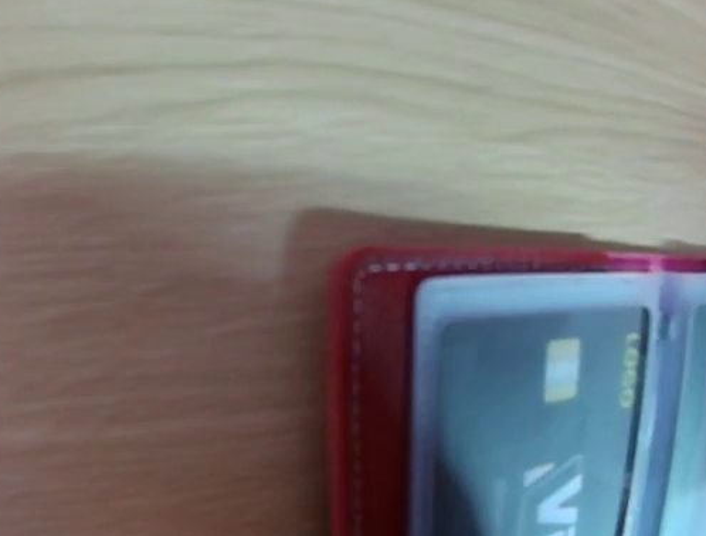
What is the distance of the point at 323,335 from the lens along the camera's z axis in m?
0.089

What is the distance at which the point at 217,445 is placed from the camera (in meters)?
0.082

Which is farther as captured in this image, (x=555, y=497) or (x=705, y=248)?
(x=705, y=248)

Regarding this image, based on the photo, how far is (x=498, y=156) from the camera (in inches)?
3.95

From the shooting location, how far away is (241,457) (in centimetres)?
8.4

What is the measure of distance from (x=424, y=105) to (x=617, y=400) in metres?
0.067

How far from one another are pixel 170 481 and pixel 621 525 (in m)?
0.095

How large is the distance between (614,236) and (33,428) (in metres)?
0.112

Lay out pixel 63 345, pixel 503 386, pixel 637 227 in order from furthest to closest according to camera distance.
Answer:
1. pixel 637 227
2. pixel 503 386
3. pixel 63 345

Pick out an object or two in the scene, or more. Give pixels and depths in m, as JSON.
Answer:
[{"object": "dark credit card", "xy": [545, 467], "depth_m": 0.099}]

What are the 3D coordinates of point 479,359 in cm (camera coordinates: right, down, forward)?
(1.9, 1.4, 9.0)

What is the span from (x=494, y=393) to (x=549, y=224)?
0.115ft

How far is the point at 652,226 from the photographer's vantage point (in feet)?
0.397

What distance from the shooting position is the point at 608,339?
0.103m

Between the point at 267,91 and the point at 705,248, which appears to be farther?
the point at 705,248

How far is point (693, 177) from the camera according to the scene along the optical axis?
128mm

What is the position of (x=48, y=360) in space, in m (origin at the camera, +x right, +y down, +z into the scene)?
(-0.041, 0.011, 0.071)

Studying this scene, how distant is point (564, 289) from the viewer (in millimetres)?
97
